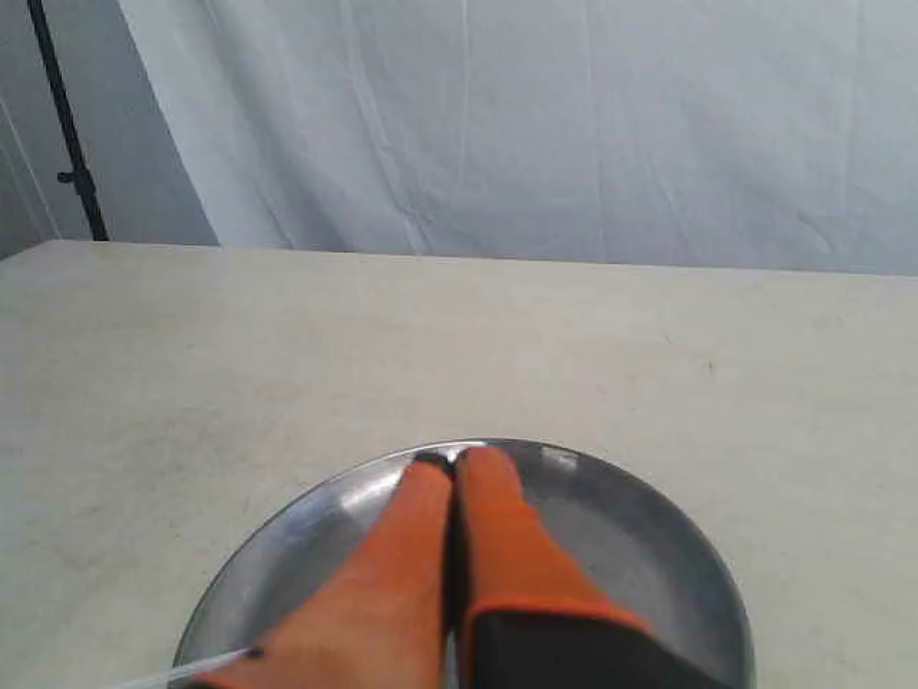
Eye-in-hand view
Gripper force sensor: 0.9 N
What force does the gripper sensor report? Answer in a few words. 0.9 N
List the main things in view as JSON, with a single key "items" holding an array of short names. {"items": ["orange and black gripper fingers", "round metal dish", "pale tabletop", "white cloth backdrop", "black pole"]}
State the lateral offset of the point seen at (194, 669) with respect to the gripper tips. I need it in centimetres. 12.0 to the left
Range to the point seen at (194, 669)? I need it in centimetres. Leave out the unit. 33.3
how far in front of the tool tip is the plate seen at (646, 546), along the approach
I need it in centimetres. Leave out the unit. 19.9
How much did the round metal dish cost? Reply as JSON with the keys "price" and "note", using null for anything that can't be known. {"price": null, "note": "The photo doesn't show what the dish cost, so I can't tell."}
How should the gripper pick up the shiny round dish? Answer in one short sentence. Pinch it firmly by the rim and keep it level as you lift.
